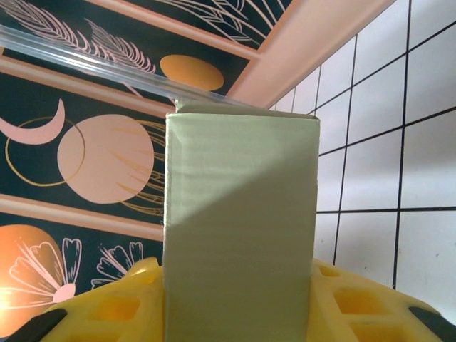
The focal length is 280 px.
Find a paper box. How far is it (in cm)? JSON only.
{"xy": [241, 189], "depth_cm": 7.4}
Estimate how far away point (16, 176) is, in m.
0.706
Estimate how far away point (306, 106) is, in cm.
57.7
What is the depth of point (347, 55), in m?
0.477
